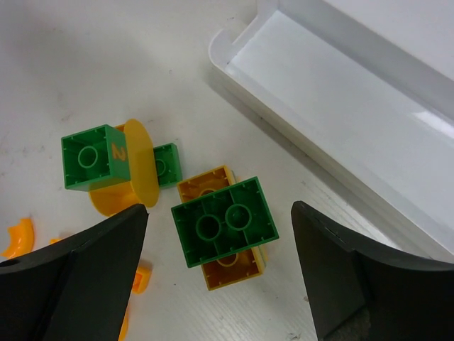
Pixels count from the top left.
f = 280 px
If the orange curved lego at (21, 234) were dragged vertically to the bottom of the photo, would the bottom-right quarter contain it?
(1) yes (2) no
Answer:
2
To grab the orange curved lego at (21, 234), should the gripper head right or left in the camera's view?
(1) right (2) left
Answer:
2
